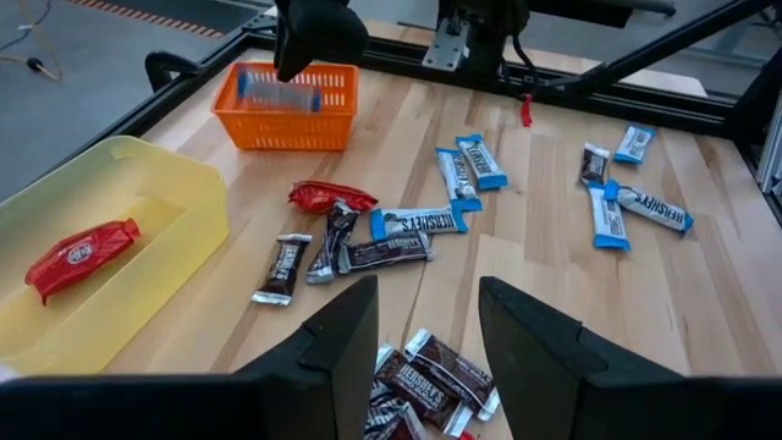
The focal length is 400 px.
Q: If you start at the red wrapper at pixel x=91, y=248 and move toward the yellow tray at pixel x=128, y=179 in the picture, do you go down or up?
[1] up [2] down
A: 1
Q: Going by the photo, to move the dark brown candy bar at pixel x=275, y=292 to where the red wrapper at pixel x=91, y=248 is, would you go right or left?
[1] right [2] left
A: 2
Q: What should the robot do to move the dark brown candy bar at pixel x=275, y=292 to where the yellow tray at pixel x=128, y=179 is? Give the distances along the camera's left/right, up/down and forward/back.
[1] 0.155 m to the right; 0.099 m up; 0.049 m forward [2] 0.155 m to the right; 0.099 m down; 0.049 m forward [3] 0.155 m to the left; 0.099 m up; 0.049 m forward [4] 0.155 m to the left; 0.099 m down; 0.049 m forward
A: 3
